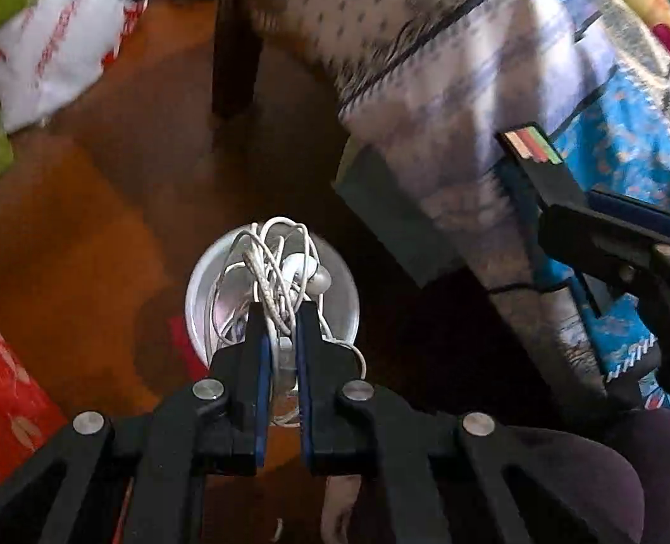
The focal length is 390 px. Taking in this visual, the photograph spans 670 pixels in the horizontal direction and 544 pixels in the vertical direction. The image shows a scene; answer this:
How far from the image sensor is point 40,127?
1.697 ft

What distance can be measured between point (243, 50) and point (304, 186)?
259mm

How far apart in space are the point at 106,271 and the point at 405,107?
0.496 metres

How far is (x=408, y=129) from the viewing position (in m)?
0.275

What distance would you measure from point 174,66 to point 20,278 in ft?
1.599

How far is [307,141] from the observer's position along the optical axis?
0.673m

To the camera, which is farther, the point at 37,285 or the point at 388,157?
the point at 37,285

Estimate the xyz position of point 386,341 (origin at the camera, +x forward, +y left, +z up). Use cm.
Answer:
(63.9, -8.6, -11.7)

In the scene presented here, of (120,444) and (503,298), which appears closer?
(120,444)

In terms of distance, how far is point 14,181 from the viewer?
488 mm

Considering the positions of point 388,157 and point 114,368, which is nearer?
point 388,157

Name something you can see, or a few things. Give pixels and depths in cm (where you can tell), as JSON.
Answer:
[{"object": "white plastic bag", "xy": [64, 43], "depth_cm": 44.0}, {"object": "dark table leg", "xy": [238, 18], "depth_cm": 38.3}, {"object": "small round white bin", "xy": [335, 315]}]

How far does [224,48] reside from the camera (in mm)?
443

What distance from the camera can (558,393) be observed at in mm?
371

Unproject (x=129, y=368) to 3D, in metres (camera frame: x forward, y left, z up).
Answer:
(0.509, 0.299, -0.154)

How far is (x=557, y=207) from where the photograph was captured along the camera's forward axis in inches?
4.23

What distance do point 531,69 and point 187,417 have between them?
10.94 inches

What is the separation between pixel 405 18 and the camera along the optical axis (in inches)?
9.12
